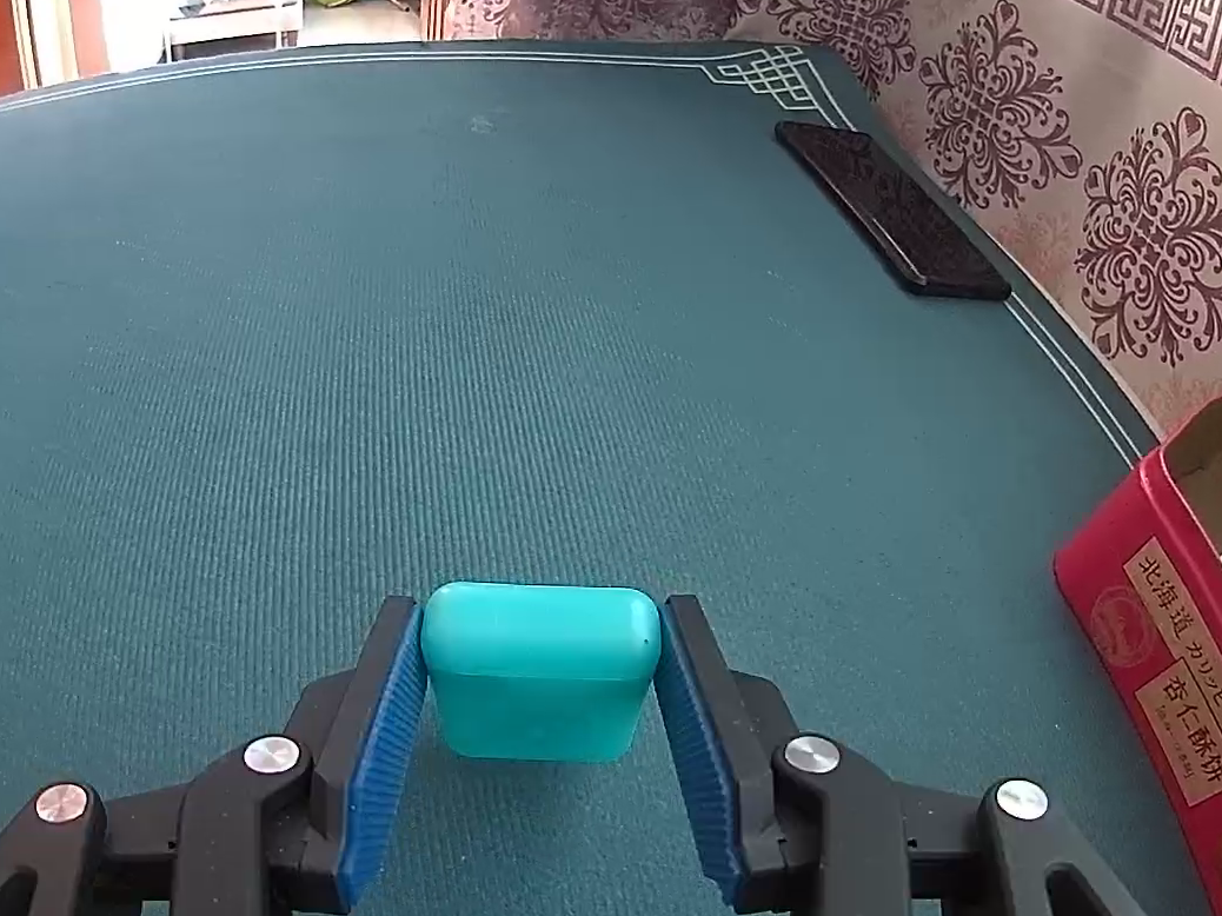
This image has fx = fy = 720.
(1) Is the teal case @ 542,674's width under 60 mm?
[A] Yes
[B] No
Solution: A
